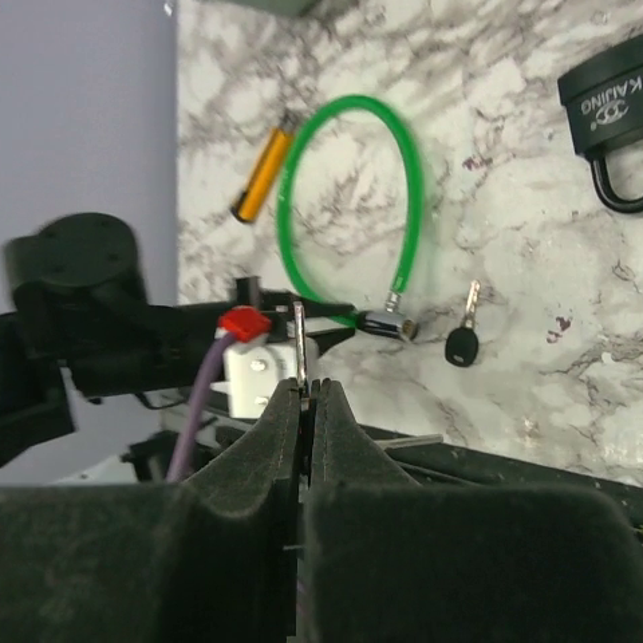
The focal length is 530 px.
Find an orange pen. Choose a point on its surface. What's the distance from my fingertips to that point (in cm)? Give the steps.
Where the fingertips would meet: pixel (317, 394), depth ≈ 14.9 cm
Orange pen: pixel (264, 169), depth ≈ 56.3 cm
Ahead = object depth - fingertip depth = 56.3 - 14.9 = 41.4 cm
Right of the fingertips ≈ -7.3 cm
Down from the fingertips ≈ -18.7 cm
Total distance = √(ahead² + right² + down²) = √(41.4² + (-7.3)² + (-18.7)²) = 46.0 cm
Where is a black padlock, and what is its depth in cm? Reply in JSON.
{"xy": [622, 114], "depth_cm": 27.7}
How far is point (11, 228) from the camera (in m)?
0.689
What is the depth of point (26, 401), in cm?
29.9
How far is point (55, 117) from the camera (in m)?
0.722
